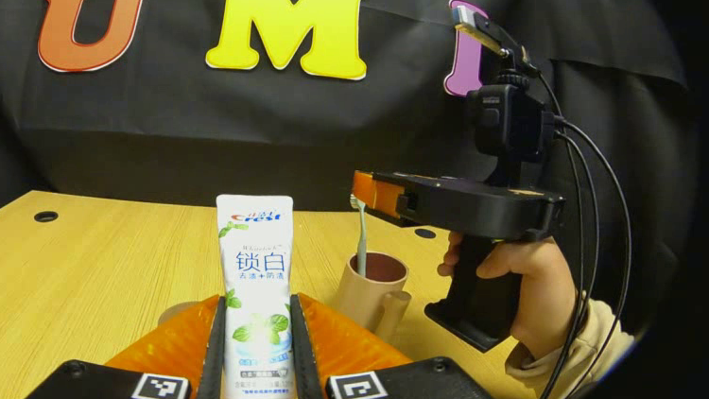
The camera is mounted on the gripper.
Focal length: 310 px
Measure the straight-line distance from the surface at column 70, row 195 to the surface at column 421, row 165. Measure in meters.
0.832 meters
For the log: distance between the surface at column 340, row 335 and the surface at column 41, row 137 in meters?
0.712 meters
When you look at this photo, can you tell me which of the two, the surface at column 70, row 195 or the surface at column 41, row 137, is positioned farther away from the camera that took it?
the surface at column 70, row 195
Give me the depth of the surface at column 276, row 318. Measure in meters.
0.115 meters
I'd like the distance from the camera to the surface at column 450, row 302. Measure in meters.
0.217 meters
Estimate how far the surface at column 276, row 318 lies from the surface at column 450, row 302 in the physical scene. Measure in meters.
0.152 meters
